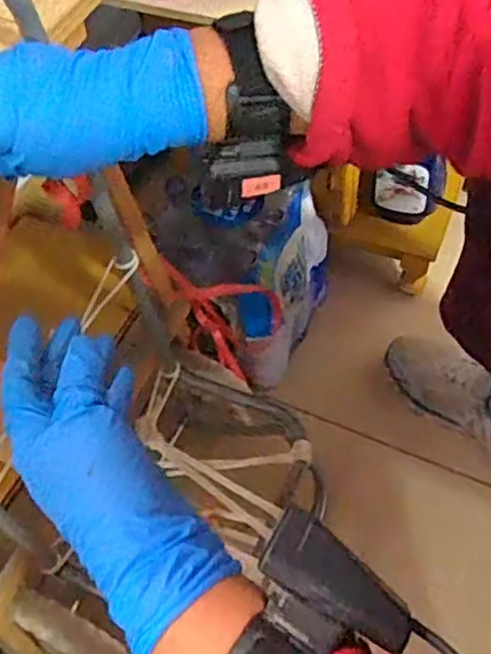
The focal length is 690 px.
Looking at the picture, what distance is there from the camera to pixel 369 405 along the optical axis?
37.37 inches

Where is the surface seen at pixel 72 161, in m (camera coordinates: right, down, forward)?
(-0.096, -0.092, 0.375)

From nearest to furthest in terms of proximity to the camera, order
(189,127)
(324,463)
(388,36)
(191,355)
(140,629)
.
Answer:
(140,629) → (388,36) → (189,127) → (191,355) → (324,463)

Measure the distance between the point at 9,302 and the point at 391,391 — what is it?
507 millimetres

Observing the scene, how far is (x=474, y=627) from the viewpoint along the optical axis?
0.850m

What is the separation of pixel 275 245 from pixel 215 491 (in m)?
0.286

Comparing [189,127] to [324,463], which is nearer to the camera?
[189,127]

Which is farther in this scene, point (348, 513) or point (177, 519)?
point (348, 513)

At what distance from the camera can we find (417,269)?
94.8 centimetres

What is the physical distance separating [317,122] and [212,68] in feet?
0.209

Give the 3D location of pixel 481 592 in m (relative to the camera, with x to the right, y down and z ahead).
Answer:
(0.277, 0.310, 0.858)

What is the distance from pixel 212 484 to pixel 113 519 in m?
0.406

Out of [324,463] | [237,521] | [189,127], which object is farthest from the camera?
[324,463]

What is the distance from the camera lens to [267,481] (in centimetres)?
71.1

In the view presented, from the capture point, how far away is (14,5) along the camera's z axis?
0.406 m

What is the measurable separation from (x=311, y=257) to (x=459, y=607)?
452 millimetres

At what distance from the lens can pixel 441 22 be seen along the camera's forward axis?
0.333 m

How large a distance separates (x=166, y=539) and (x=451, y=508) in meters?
0.651

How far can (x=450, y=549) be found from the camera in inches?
34.48

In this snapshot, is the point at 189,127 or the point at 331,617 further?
the point at 189,127

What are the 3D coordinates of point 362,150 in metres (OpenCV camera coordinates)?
(0.065, -0.098, 0.377)

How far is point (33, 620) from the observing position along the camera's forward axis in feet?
2.304

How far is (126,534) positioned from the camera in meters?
0.308
